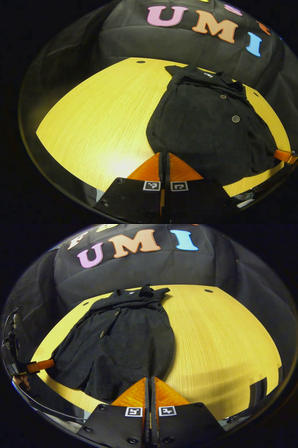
the yellow wooden table located at [100, 118] z distance from camera = 8 in
viewer distance to point [185, 118] = 8 in
point [203, 132] depth estimate = 7 in
the black buttoned garment located at [210, 124] camera distance = 7 in
shallower of point [206, 68] and point [148, 117] = point [148, 117]
the black buttoned garment located at [210, 124]–point [214, 67] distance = 25 in
sensor-to-point [214, 67] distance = 21 in
point [153, 170] camera distance = 4 in
